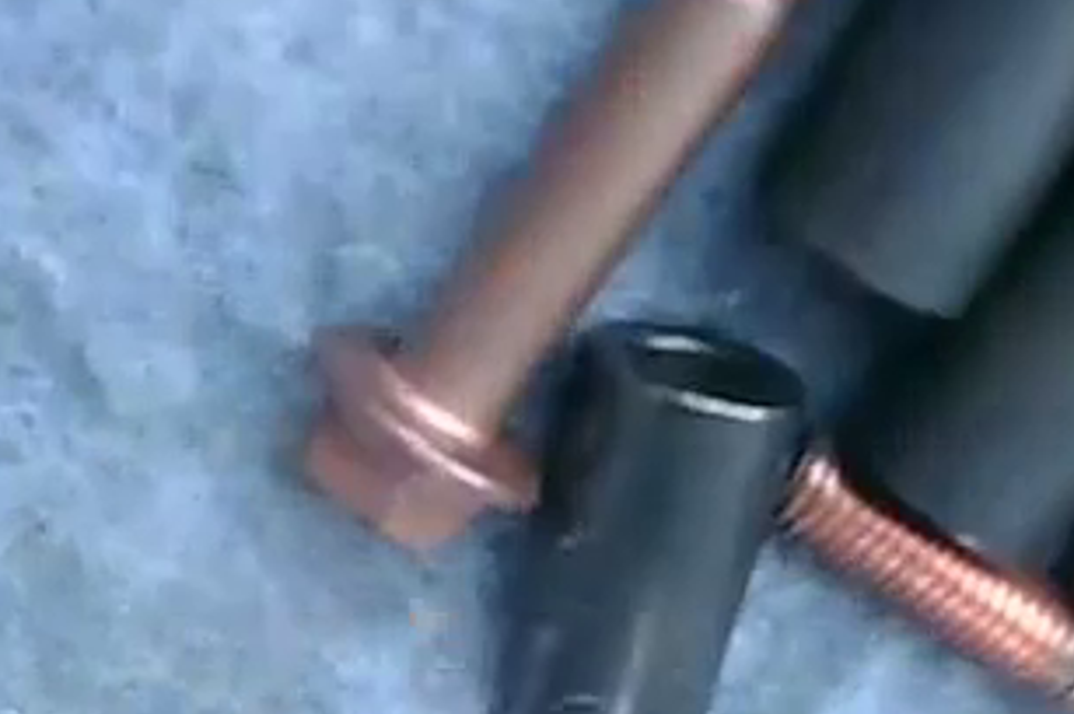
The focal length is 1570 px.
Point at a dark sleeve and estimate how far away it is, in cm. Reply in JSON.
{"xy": [648, 558], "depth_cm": 12.0}
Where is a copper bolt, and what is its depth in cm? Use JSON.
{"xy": [673, 120], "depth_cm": 11.2}
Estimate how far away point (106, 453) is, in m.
0.13
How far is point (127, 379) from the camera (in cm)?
13.0
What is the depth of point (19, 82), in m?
0.12
